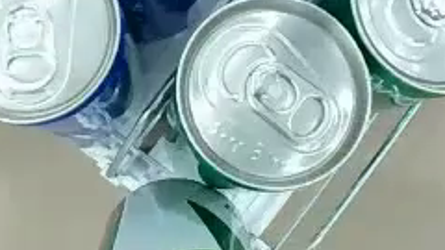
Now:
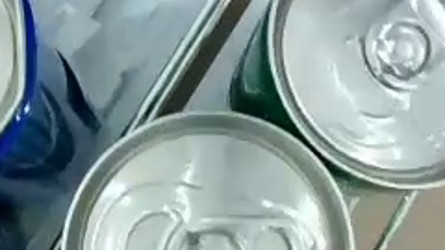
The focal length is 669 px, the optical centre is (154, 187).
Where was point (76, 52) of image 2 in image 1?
out of view
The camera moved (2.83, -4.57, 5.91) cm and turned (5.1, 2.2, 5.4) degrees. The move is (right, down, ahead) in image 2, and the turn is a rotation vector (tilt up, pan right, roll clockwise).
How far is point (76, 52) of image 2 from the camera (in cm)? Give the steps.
In image 1: out of view, so can't triangulate
Estimated depth ≈ 25.5 cm
